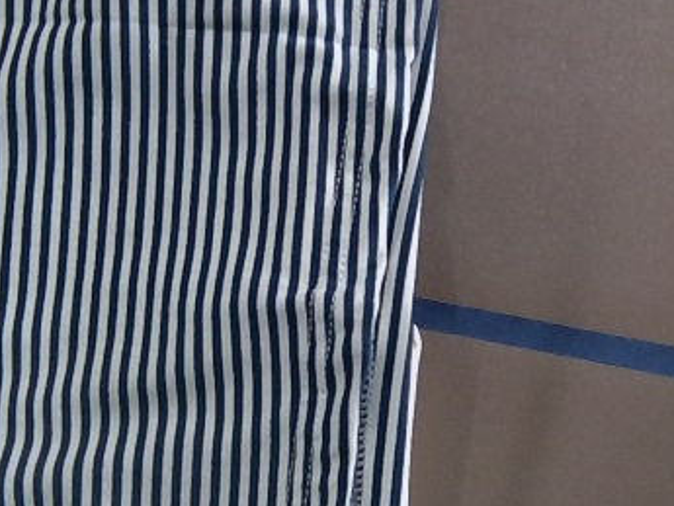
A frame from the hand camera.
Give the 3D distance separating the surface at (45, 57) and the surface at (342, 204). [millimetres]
111 millimetres.

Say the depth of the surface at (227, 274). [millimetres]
293 millimetres.

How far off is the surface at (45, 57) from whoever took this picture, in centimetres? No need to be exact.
31 centimetres.

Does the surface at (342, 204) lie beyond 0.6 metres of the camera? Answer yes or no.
No.

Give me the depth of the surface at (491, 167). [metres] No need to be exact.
0.30 metres.

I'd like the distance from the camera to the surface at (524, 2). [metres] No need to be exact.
0.31 metres.

